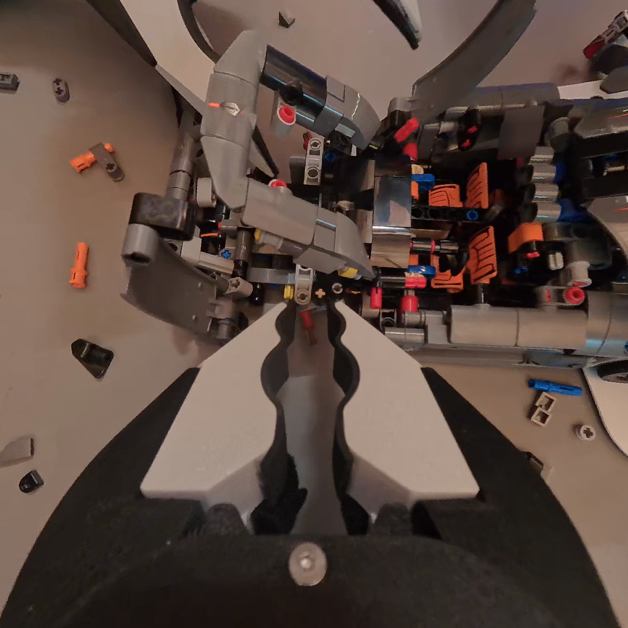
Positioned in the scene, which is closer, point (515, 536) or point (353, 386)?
point (515, 536)

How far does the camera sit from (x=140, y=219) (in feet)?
0.316

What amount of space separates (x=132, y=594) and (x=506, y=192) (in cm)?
17.2

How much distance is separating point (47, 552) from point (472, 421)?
86 mm

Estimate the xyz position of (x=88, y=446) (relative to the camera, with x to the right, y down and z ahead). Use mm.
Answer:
(-108, 64, 154)

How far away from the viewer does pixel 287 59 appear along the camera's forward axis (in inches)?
4.83

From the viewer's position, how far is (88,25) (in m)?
0.227

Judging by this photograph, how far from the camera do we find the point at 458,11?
24.1 cm

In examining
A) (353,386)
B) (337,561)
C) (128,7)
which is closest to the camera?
(337,561)

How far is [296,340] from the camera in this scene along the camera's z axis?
0.565 ft

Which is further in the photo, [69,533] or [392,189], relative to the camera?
[392,189]

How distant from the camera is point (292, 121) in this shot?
126 mm

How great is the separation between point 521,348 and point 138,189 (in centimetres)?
21.1

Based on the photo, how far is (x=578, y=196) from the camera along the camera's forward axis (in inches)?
4.67

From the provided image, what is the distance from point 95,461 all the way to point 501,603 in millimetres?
75

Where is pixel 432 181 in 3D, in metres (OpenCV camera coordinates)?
(0.053, -0.058, 0.153)

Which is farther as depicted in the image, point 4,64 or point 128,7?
point 4,64

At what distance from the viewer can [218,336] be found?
0.139m

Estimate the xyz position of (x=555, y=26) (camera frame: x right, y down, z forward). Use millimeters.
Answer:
(164, -194, 240)

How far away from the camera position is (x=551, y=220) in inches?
4.91

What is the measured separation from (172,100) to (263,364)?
0.660 ft

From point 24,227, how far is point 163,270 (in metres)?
0.145

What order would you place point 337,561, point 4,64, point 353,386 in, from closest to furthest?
point 337,561
point 353,386
point 4,64
